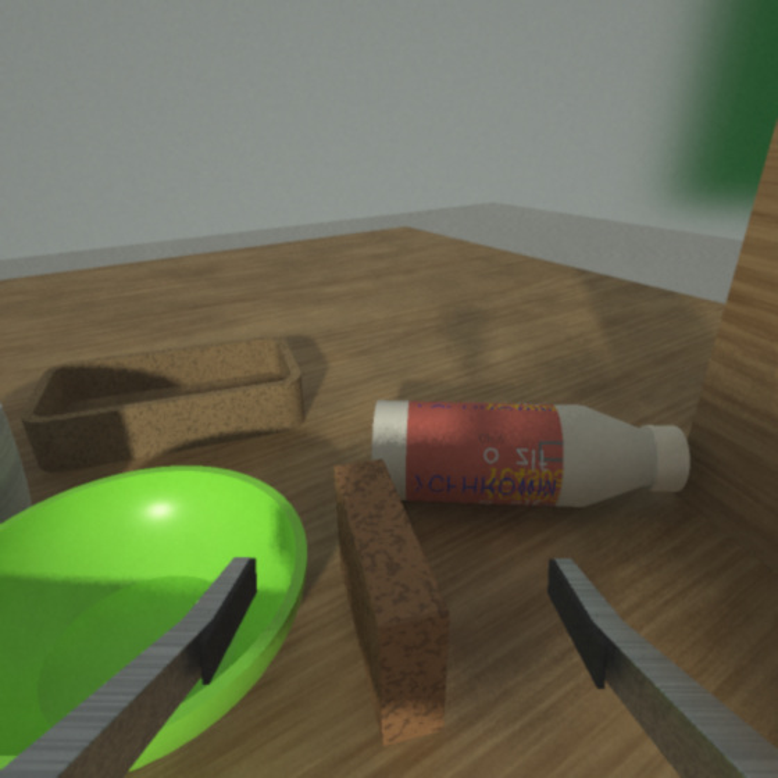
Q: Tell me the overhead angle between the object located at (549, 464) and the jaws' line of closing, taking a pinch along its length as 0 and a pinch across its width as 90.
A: about 3°
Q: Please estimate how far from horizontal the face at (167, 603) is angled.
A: about 0°
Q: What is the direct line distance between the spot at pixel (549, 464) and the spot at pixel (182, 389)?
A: about 24.5 cm
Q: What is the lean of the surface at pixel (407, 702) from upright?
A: about 0°
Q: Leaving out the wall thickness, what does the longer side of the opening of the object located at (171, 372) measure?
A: about 13.5 cm
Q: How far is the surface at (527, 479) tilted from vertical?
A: about 4°
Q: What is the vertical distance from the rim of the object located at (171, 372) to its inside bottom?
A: about 2.5 cm
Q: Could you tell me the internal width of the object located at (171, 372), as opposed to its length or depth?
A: about 7.0 cm
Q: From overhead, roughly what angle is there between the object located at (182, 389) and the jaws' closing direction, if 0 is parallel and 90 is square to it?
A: about 20°
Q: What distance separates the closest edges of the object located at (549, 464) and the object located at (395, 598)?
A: about 2.5 cm
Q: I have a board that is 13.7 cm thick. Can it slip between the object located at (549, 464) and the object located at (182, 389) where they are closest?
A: nope
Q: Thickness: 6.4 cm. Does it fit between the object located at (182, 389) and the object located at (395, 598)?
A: yep
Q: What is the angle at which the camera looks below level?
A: about 27°
